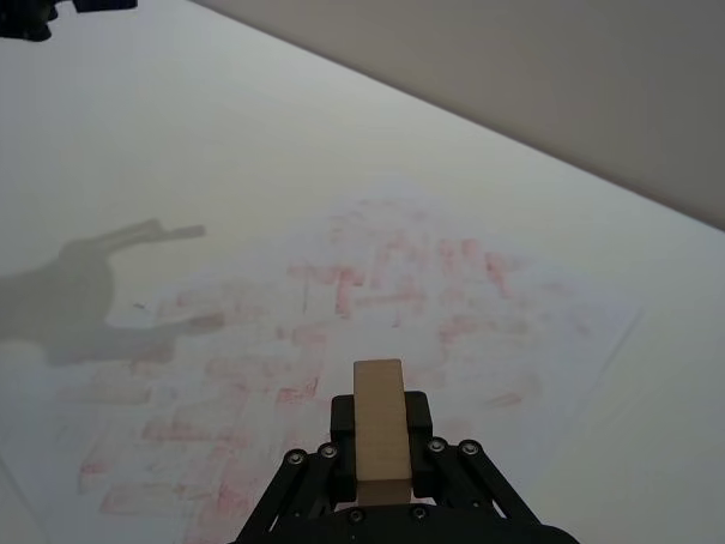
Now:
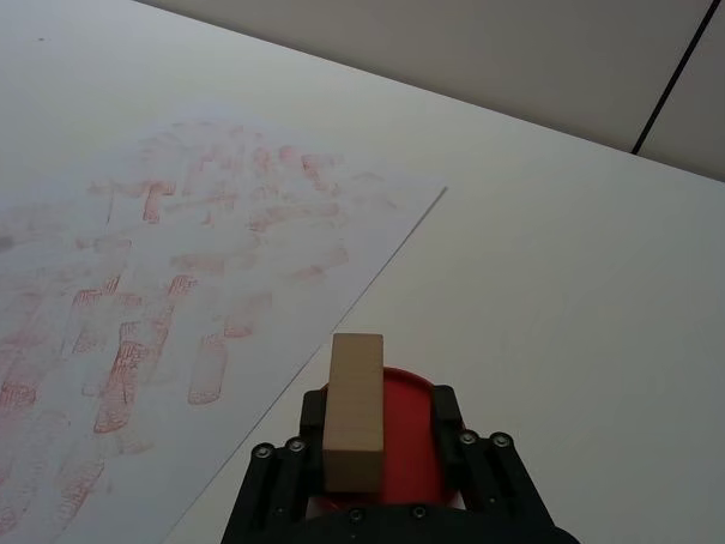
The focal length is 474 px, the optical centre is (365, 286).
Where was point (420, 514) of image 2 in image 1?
on the gripper
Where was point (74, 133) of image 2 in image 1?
[271, 203]
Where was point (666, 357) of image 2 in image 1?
out of view
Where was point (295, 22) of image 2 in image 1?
[477, 96]
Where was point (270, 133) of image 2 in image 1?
[452, 222]
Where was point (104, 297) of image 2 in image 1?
[304, 401]
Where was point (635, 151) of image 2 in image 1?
out of view
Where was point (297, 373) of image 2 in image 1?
hidden
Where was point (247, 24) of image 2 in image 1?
[426, 91]
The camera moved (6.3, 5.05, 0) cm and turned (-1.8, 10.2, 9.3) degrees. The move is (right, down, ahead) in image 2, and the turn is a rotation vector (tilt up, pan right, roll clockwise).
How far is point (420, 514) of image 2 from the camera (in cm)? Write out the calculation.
Same point in image 1: it moves with the camera, so can't triangulate
Depth ≈ 11.0 cm
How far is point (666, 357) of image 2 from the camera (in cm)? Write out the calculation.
Same point in image 1: out of view, so can't triangulate
Depth ≈ 23.7 cm
